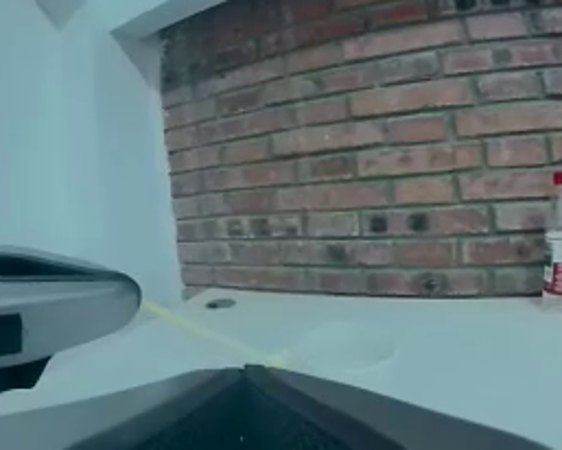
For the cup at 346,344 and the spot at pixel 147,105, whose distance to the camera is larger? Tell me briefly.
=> That's the spot at pixel 147,105.
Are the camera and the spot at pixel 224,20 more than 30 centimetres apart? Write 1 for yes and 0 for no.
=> 1
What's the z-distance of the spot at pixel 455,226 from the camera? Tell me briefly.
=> Roughly 57.9 centimetres from the viewpoint.
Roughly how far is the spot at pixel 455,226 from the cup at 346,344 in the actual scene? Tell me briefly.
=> approx 36.4 centimetres
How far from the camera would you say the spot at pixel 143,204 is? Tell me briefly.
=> I'd estimate 75.7 centimetres.
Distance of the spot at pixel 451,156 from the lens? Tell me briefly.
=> I'd estimate 56.7 centimetres.
